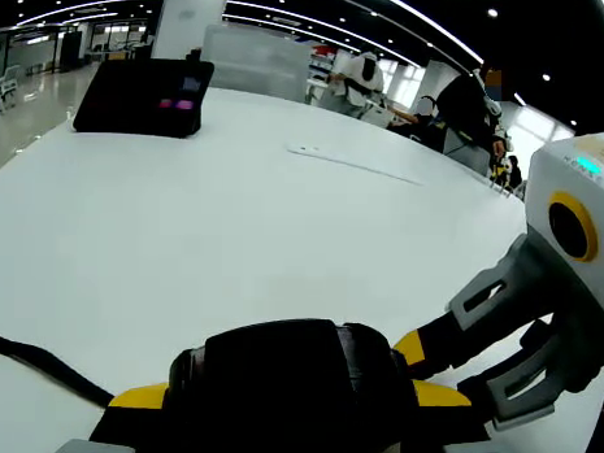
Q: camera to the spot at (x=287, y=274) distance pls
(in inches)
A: 8.4 inches.
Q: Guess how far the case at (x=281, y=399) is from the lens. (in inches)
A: 2.5 inches.
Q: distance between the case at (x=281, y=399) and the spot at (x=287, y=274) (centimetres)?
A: 14.9 centimetres.
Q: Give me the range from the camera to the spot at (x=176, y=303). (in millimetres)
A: 160 millimetres.
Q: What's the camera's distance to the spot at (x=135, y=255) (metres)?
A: 0.180 metres.
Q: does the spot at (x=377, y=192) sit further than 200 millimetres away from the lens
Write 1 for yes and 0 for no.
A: 1
